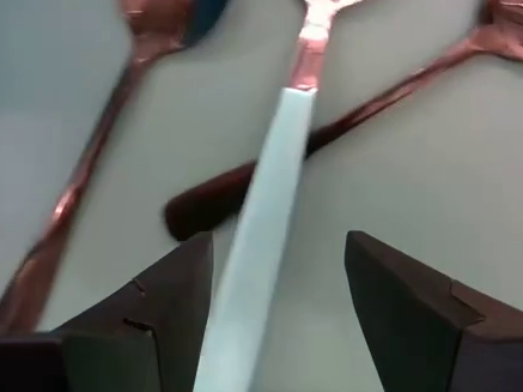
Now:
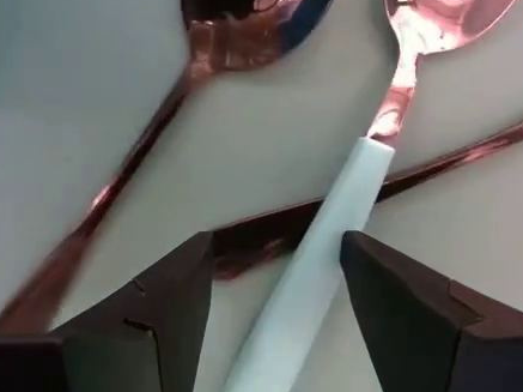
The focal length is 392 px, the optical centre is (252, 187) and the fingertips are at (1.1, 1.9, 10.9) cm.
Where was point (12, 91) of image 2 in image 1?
out of view
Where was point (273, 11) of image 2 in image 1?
out of view
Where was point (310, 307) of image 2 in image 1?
[261, 269]
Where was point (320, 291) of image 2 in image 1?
[267, 249]
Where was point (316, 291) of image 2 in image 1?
[264, 251]
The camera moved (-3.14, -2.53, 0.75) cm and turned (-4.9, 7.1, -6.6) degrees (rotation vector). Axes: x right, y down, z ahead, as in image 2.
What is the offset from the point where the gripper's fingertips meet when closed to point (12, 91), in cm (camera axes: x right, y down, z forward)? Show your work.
Same point in image 1: out of view, so can't triangulate
Depth by eye ≈ 11.5 cm
Right of the camera = (x − centre x) × depth ÷ focal length = (12 − 252) × 11.5 ÷ 392 = -7.0 cm
Down from the camera = (y − centre y) × depth ÷ focal length = (91 − 187) × 11.5 ÷ 392 = -2.8 cm
From the fingertips = (right, down, depth) − fingertips = (-7.0, -2.8, 11.5) − (1.1, 1.9, 10.9) = (-8.1, -4.7, 0.6) cm
Between the fingers? no
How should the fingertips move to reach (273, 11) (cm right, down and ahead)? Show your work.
Same point in image 1: out of view, so can't triangulate
Depth by eye ≈ 10.8 cm
Right of the camera = (x − centre x) × depth ÷ focal length = (273 − 252) × 10.8 ÷ 392 = 0.6 cm
Down from the camera = (y − centre y) × depth ÷ focal length = (11 − 187) × 10.8 ÷ 392 = -4.8 cm
From the fingertips = (right, down, depth) − fingertips = (0.6, -4.8, 10.8) − (1.1, 1.9, 10.9) = (-0.5, -6.7, -0.1) cm
Between the fingers? no
